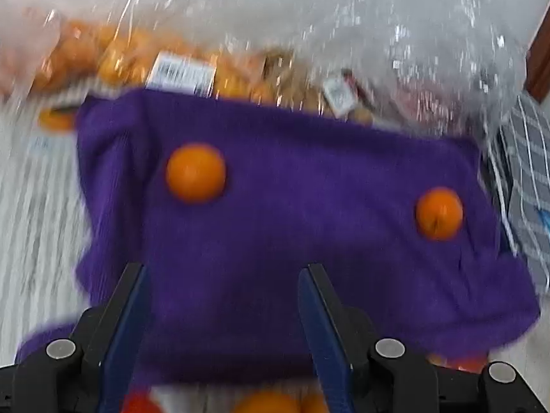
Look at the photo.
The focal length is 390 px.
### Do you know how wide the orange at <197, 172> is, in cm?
4.0 centimeters

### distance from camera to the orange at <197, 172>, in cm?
25.9 centimeters

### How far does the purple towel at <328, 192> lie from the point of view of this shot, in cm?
31.4 centimeters

